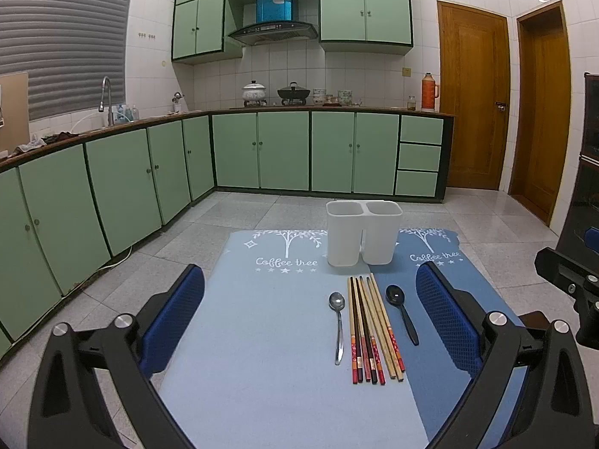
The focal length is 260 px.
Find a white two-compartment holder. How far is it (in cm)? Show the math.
Position in the image: (370, 225)
Opposite edges: (327, 233), (397, 233)
Apparent size = 397 - 327 = 70 px
Physical size ≈ 14.2 cm
Depth = focal length * physical size / apparent size = 260 * 14.2 / 70 = 52.7 cm
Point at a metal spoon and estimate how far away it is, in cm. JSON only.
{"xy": [337, 302], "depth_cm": 41.9}
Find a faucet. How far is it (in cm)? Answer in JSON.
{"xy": [104, 82], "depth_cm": 127.6}
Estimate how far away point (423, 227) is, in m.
1.741
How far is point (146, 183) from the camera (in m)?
1.455
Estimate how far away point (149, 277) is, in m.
1.160
